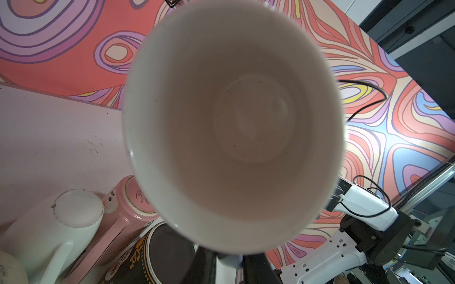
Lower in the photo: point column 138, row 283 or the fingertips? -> Point column 138, row 283.
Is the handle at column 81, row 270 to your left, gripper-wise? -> yep
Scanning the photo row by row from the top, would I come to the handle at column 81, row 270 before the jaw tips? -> Nope.
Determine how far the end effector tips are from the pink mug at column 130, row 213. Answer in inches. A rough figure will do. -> About 8 inches.
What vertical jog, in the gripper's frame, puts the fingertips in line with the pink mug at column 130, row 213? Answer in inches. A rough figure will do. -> 4 inches down.
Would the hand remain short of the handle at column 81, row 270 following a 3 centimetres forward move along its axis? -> yep
